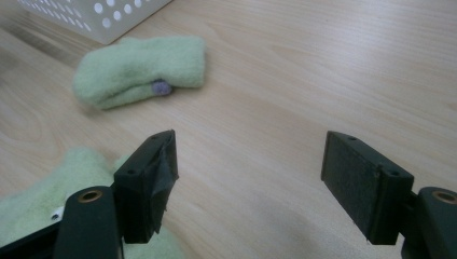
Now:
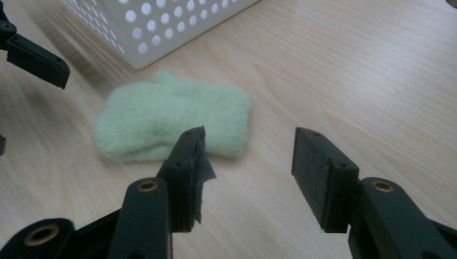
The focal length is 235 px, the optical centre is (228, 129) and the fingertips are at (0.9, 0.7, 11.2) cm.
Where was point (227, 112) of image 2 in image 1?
[186, 52]
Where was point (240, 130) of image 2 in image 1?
[198, 61]
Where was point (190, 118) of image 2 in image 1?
[154, 59]
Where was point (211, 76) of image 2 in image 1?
[170, 35]
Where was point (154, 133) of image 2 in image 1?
[126, 74]
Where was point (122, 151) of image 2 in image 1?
[101, 94]
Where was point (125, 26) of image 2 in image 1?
[88, 2]
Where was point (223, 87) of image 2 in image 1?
[180, 37]
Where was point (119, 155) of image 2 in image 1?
[99, 100]
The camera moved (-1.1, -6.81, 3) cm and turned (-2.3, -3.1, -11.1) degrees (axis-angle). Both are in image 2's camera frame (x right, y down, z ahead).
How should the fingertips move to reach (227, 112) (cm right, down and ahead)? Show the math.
Match in image 1: (186, 52)
Lens distortion: small
Without the rotation = (186, 52) rotated by (2.3, 3.1, 11.1) degrees = (215, 36)
Shift in y = 36 - 112 = -76 px
Pixels from centre = 36 - 129 = -93 px
Depth = (focal length * move down - pixels from centre * move ahead) / shift = (235 * (-6.81) - (-93) * 3) / (-76) = (-1600.35 - (-279)) / (-76) = -1321.35 / (-76) = 17.4 cm
Right of the camera = (x - centre x) * depth / focal length = (227 - 228) * 17.4 / 235 = -0.1 cm
Down from the camera = (y - centre y) * depth / focal length = (112 - 129) * 17.4 / 235 = -1.3 cm
From the fingertips = (right, down, depth) - fingertips = (-0.1, -1.3, 17.4) - (0.9, 0.7, 11.2) = (-1.0, -2.0, 6.2) cm
Would closing now pinch that exact spot? no
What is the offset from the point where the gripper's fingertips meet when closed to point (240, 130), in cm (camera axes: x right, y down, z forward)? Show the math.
Match in image 1: (198, 61)
Lens distortion: small
Without the rotation = (198, 61) rotated by (2.3, 3.1, 11.1) degrees = (225, 48)
Shift in y = 48 - 130 = -82 px
Pixels from centre = 48 - 129 = -81 px
Depth = (focal length * move down - pixels from centre * move ahead) / shift = (235 * (-6.81) - (-81) * 3) / (-82) = (-1600.35 - (-243)) / (-82) = -1357.35 / (-82) = 16.6 cm
Right of the camera = (x - centre x) * depth / focal length = (240 - 228) * 16.6 / 235 = 0.8 cm
Down from the camera = (y - centre y) * depth / focal length = (130 - 129) * 16.6 / 235 = 0.1 cm
From the fingertips = (right, down, depth) - fingertips = (0.8, 0.1, 16.6) - (0.9, 0.7, 11.2) = (-0.1, -0.6, 5.4) cm
Would closing now pinch that exact spot? no
